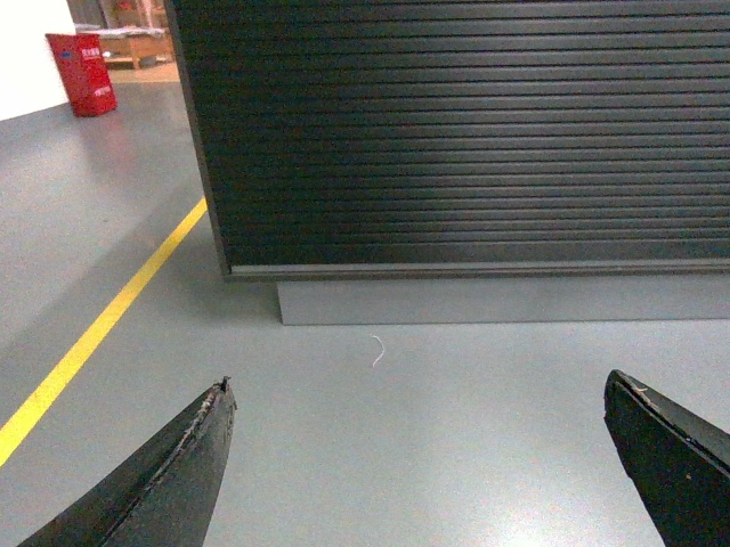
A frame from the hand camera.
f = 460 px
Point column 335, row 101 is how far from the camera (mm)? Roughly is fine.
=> approximately 769 mm
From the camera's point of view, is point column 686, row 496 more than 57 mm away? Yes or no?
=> yes
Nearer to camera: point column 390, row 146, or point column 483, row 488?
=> point column 483, row 488
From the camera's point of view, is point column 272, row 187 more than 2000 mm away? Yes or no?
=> no
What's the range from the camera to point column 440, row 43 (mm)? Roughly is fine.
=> approximately 724 mm
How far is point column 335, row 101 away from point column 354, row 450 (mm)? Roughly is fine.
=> approximately 587 mm
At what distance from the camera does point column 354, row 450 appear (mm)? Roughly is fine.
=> approximately 758 mm
